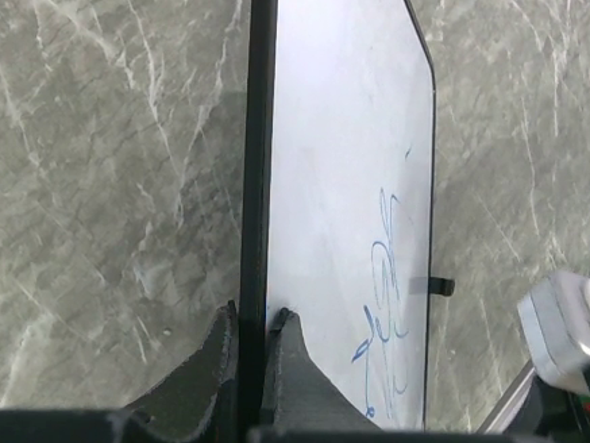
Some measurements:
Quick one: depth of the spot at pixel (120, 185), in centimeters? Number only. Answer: 32.1
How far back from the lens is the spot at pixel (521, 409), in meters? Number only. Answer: 0.263
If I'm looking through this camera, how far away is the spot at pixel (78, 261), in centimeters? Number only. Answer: 30.6
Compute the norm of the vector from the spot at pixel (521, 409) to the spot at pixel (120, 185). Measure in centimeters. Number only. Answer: 25.7
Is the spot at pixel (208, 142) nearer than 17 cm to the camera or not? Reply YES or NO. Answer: NO
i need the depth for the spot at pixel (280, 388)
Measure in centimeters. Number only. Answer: 8.7
